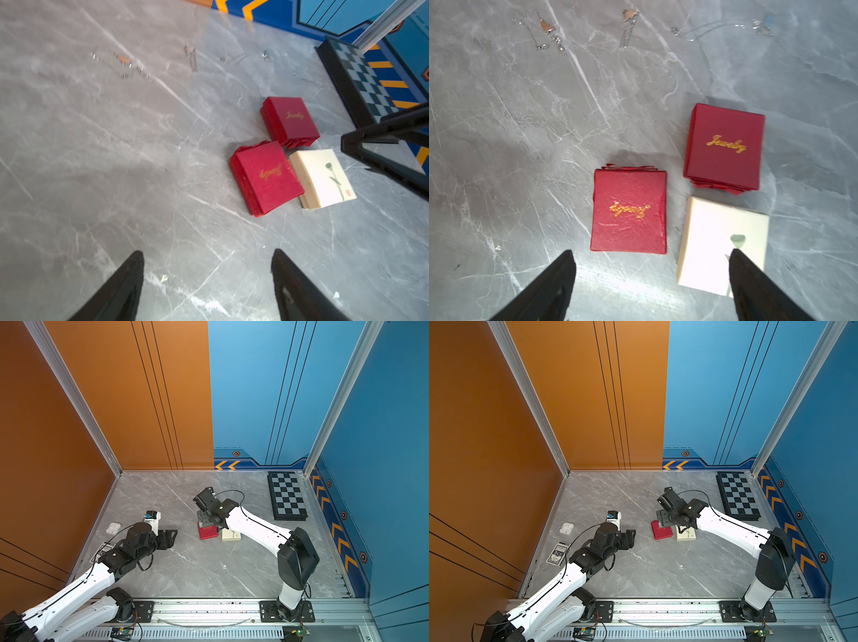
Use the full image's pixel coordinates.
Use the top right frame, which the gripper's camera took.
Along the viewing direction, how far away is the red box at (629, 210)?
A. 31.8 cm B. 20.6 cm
B
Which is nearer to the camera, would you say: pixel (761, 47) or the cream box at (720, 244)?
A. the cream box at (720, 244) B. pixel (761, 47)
A
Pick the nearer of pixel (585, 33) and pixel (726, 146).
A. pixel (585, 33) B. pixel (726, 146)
B
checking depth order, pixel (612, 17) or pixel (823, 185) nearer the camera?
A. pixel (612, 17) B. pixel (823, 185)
B
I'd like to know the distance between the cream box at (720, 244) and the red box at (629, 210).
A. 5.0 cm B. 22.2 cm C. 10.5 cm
C
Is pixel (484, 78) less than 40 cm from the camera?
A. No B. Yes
B
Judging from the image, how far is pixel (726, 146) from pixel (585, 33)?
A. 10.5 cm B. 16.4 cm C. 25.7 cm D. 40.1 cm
C
